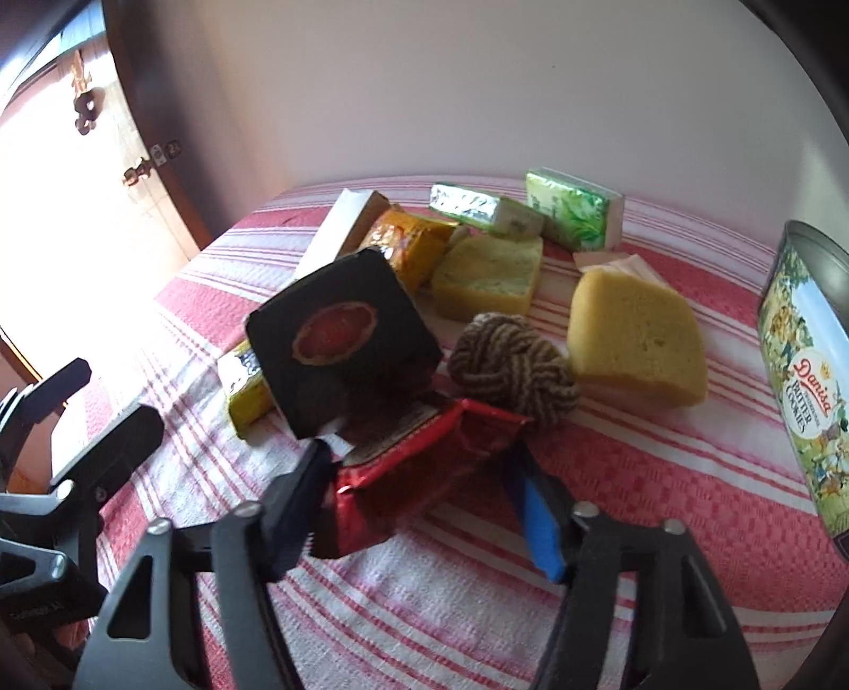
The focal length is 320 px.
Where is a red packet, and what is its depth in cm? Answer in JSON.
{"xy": [403, 467], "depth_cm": 8.9}
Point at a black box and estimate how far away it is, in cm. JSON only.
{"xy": [342, 339], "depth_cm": 9.5}
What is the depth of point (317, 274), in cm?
9.8
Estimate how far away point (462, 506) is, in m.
0.111
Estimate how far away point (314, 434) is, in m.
0.097
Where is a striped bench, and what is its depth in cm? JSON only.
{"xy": [477, 610], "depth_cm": 8.5}
